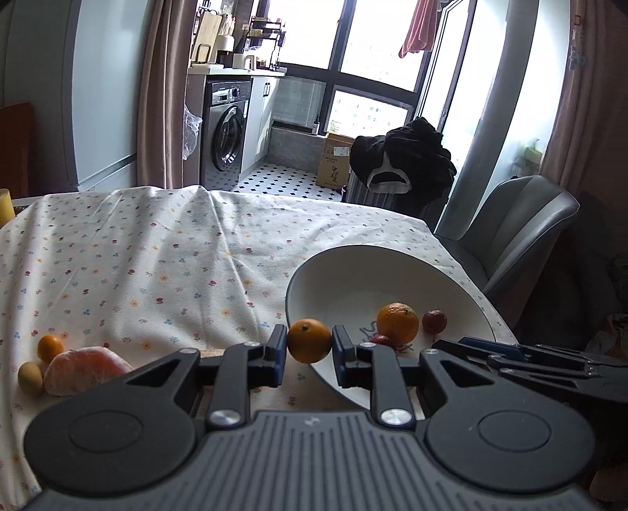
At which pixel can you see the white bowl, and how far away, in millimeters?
(392,271), 321 millimeters

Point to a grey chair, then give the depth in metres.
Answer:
(510, 232), 0.907 metres

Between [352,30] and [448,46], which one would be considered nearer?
[448,46]

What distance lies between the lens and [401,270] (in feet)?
1.05

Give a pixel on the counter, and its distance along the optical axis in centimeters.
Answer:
(137, 256), 27.7 centimeters

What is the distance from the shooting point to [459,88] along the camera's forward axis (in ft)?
4.58

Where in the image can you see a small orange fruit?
(50, 347)

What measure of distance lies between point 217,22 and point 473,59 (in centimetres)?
148.8

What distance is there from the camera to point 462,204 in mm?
1152

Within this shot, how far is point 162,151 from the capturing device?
1.01 metres

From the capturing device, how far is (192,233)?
0.34 m

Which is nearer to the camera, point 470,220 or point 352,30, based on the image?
point 470,220

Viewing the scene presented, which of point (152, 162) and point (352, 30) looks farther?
point (352, 30)

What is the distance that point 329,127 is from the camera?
8.373 feet

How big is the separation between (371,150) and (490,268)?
2.200 feet

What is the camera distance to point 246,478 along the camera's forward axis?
42 millimetres

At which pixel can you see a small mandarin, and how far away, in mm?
[309,340], 141 mm

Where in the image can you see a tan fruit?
[30, 378]

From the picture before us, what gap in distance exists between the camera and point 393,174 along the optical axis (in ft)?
3.64

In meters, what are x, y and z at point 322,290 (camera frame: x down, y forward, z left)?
(0.026, 0.281, -0.011)

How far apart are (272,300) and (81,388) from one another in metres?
0.20

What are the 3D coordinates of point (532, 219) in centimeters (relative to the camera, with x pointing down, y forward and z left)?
(-14.7, 78.8, -76.1)

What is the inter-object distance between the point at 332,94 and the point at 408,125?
1499 mm
